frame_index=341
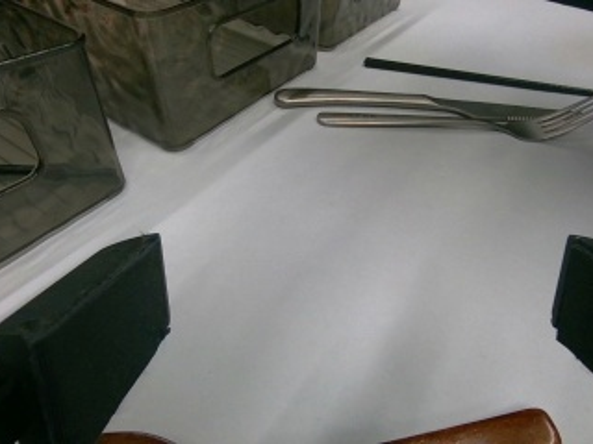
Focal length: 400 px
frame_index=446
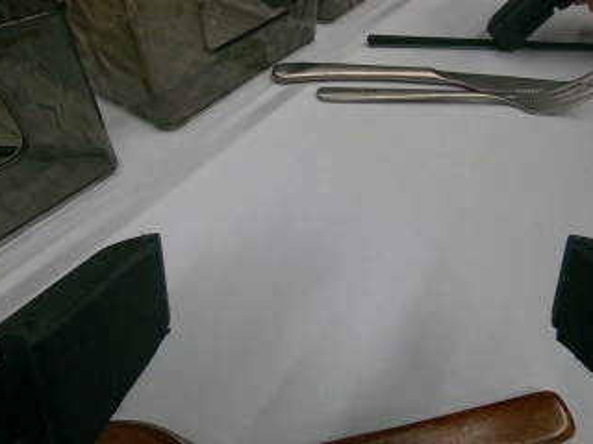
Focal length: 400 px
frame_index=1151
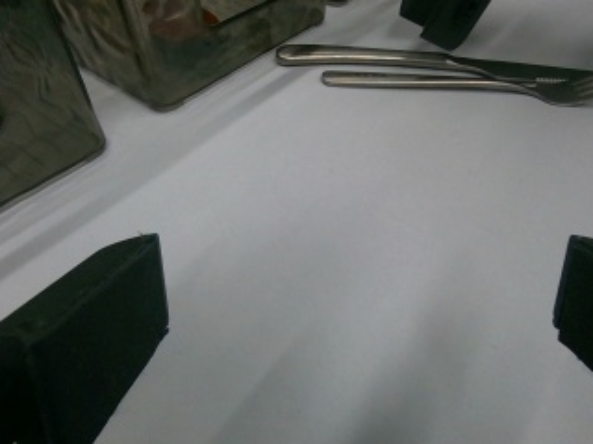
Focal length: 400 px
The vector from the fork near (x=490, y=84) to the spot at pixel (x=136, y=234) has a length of 21.7 cm.
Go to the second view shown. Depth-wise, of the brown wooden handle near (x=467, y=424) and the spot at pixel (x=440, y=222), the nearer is the brown wooden handle near (x=467, y=424).
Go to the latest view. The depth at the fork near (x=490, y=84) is 23.9 cm.
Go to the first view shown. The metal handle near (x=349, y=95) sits 28.0 cm from the camera.
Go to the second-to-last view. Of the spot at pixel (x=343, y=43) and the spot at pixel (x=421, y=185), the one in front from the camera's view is the spot at pixel (x=421, y=185).
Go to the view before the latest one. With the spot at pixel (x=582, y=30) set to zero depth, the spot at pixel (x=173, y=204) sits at -14.8 cm.
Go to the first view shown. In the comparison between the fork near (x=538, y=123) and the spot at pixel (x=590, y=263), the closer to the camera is the spot at pixel (x=590, y=263).
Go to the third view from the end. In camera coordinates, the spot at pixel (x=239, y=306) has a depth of 17.2 cm.
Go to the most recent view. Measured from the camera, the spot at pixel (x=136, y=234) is 16.8 cm away.
